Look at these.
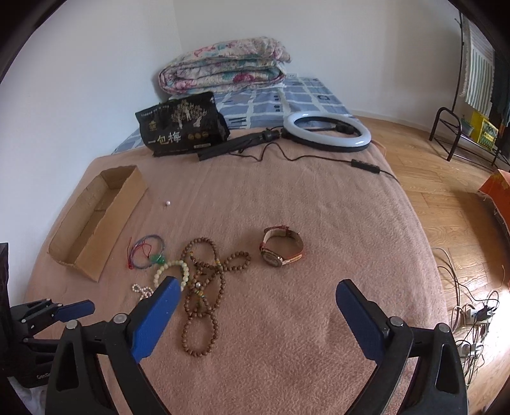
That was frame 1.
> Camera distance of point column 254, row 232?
0.299 m
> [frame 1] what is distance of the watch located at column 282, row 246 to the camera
0.279 m
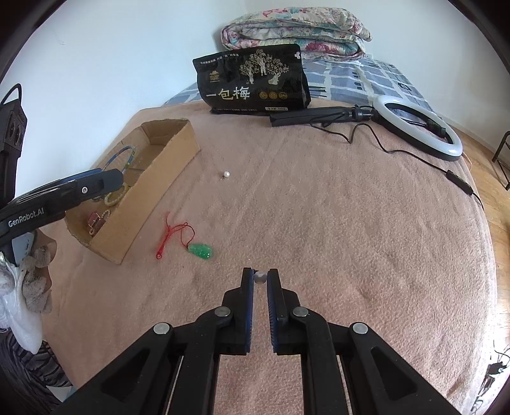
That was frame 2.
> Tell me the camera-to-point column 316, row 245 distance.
0.203 m
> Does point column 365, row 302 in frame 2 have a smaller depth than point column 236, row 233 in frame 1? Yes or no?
Yes
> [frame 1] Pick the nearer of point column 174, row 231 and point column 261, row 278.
Point column 261, row 278
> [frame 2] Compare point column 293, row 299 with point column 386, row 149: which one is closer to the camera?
Point column 293, row 299
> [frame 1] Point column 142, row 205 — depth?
0.369 m
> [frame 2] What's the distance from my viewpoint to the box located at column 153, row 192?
0.260 m
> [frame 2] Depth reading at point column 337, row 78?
0.527 m
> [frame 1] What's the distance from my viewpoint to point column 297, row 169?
0.390 m
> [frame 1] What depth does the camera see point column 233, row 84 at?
0.898 m
